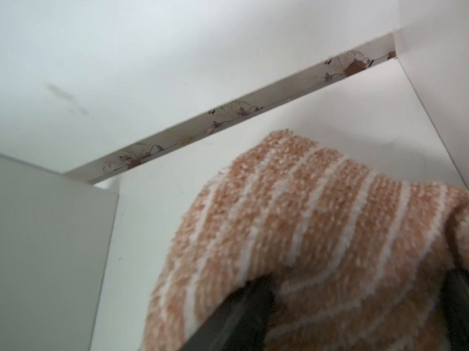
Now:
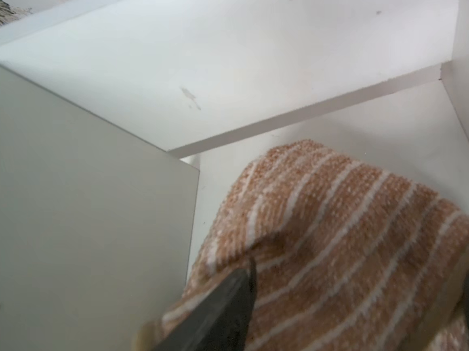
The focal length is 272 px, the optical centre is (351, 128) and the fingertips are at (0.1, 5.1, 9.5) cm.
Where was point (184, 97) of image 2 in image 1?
[56, 98]
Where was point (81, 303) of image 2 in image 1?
out of view
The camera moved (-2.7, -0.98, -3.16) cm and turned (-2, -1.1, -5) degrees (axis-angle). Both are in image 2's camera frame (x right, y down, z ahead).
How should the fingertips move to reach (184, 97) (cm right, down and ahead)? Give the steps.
In image 1: (56, 98)
Lens distortion: small
With the camera's turn undone = (56, 98) rotated by (2, 1.1, 5) degrees = (69, 64)
Shift in x = 69 − 184 = -115 px
Pixels from centre = 69 − 351 = -282 px
Depth = (focal length × move right − pixels from centre × move ahead) / shift = (272 × (-2.7) − (-282) × (-3.16)) / (-115) = (-734.4 − 891.12) / (-115) = -1625.52 / (-115) = 14.1 cm
Right of the camera = (x − centre x) × depth / focal length = (184 − 351) × 14.1 / 272 = -8.7 cm
Down from the camera = (y − centre y) × depth / focal length = (97 − 128) × 14.1 / 272 = -1.6 cm
From the fingertips = (right, down, depth) − fingertips = (-8.7, -1.6, 14.1) − (0.1, 5.1, 9.5) = (-8.8, -6.7, 4.6) cm
Between the fingers? no
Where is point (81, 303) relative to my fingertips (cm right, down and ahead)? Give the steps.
In image 1: out of view, so can't triangulate
Estimated depth ≈ 11.1 cm
Right of the camera ≈ -11.0 cm
Down from the camera ≈ 6.7 cm
From the fingertips = (right, down, depth) − fingertips = (-11.0, 6.7, 11.1) − (0.1, 5.1, 9.5) = (-11.1, 1.6, 1.6) cm
Between the fingers? no
